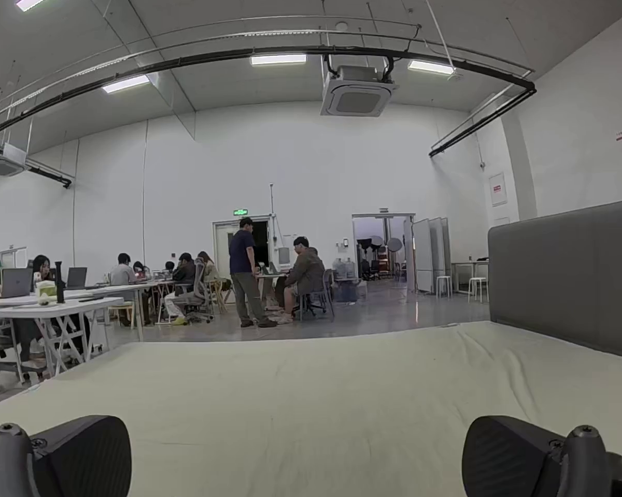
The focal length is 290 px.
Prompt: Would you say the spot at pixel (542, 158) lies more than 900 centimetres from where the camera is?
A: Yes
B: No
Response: B

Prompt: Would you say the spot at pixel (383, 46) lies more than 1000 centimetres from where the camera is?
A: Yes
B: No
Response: B

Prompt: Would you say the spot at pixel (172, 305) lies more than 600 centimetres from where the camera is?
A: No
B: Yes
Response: A

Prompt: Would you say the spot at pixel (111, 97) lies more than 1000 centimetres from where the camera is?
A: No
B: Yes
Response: A

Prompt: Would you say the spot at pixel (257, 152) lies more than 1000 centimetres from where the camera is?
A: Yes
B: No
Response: B

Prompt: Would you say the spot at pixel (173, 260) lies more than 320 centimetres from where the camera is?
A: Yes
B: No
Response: A

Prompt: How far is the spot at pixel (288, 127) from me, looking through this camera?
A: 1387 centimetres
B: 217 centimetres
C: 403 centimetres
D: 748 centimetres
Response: D

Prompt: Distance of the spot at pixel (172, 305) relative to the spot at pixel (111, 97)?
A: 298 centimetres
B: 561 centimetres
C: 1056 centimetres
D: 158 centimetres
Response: B

